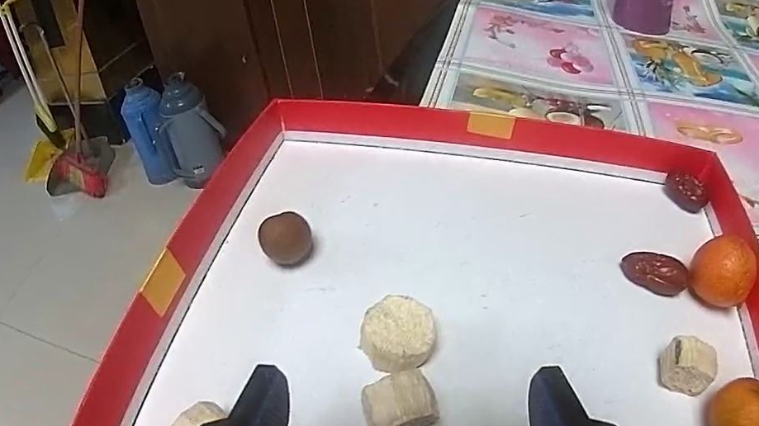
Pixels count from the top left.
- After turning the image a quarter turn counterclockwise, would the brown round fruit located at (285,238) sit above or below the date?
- Below
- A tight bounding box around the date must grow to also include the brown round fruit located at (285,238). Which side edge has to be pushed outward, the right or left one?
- Left
